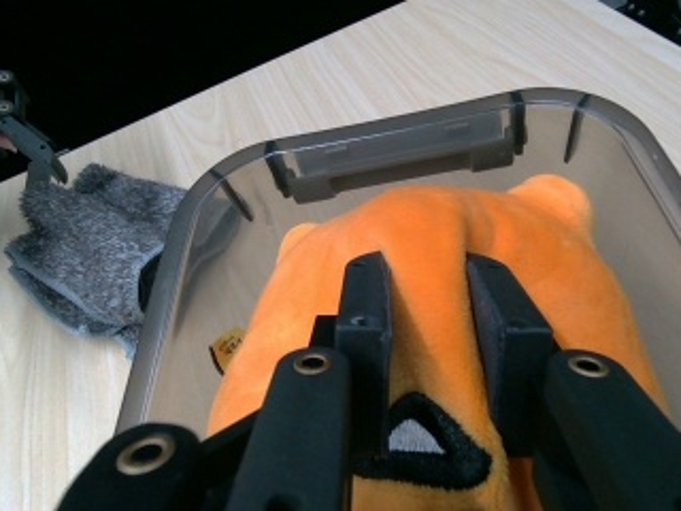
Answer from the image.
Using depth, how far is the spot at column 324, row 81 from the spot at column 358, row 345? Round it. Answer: 39 cm
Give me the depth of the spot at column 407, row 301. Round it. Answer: 8 cm
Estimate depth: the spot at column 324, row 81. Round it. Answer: 42 cm
